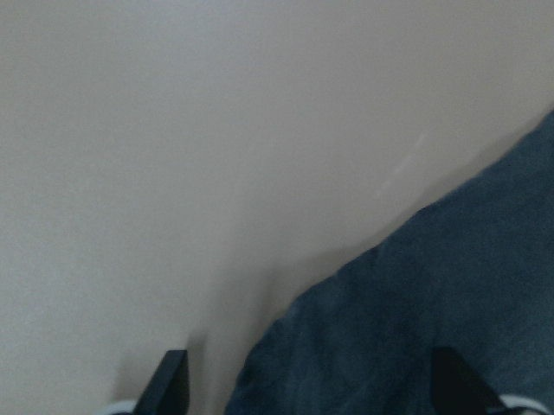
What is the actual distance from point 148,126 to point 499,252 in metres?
0.17

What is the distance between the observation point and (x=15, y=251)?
152 millimetres

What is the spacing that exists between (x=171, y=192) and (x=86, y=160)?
0.120ft

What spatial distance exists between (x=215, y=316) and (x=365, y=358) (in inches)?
2.49

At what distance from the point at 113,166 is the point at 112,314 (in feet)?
0.20

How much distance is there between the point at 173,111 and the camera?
18.2 centimetres

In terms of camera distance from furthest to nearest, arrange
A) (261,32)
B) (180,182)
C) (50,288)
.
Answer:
(261,32) → (180,182) → (50,288)

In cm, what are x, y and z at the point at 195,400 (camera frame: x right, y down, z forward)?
(-3.2, 7.5, 15.7)

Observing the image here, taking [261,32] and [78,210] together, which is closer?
[78,210]

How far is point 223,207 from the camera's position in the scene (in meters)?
0.18

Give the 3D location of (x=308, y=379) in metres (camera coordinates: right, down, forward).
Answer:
(0.012, 0.065, 0.154)

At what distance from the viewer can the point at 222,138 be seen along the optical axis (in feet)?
0.61

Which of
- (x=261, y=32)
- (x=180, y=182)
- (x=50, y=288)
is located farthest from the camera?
(x=261, y=32)

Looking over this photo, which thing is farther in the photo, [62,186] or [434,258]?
[434,258]

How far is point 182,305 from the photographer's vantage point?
0.16 metres

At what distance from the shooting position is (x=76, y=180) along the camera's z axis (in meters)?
0.16

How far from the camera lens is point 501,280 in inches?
7.28

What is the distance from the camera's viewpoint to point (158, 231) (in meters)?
0.17

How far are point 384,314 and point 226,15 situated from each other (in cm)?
15.8

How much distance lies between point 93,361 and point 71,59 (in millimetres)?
127

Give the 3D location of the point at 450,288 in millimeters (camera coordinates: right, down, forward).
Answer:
(78, 35, 180)

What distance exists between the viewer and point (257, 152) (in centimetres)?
18.8
